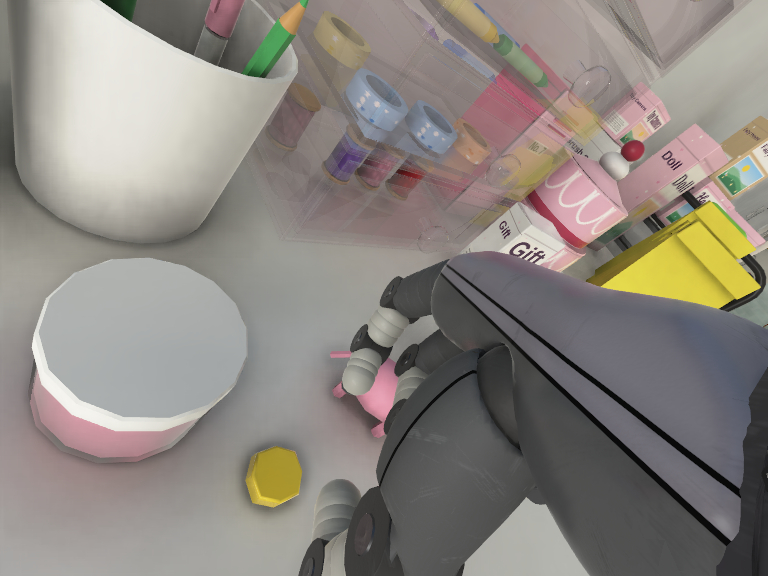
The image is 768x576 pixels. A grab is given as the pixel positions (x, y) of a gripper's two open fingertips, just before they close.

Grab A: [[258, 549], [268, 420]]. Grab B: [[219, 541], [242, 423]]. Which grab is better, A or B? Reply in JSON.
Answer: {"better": "A", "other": "slips"}

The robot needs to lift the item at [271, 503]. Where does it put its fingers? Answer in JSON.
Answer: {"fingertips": [[260, 528], [277, 436]]}

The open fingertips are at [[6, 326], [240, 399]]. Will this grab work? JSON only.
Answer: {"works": true}

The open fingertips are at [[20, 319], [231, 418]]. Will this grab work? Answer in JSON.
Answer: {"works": true}

